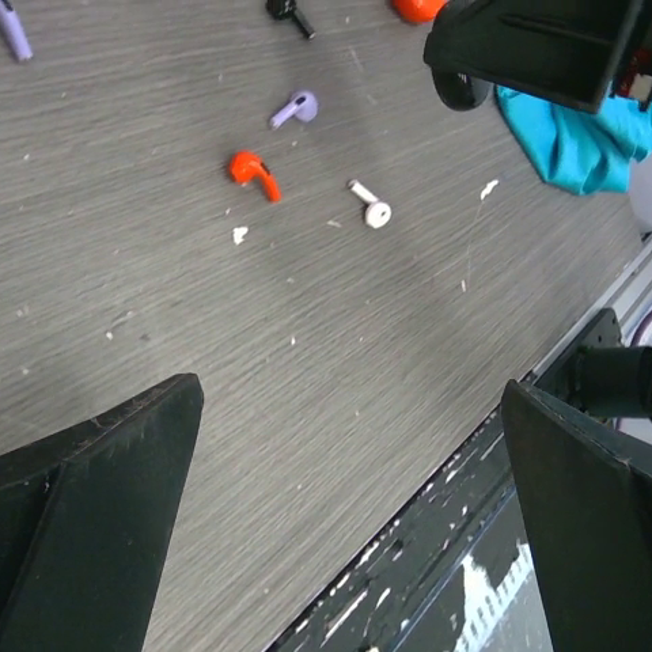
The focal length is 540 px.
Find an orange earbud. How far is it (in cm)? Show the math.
Location: (246, 166)
Opposite edges: (233, 160), (278, 185)
Apparent size = sqrt((278 - 233)^2 + (185 - 160)^2) = 51 px
True size: about 2.6 cm
Depth = focal length * true size / apparent size = 540 * 2.6 / 51 = 27.5 cm
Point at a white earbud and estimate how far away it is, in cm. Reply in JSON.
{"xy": [376, 216], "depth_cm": 32.8}
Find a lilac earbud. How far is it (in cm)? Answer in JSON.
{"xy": [8, 26], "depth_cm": 20.4}
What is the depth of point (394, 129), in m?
0.358
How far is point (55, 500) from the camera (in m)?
0.078
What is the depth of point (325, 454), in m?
0.297
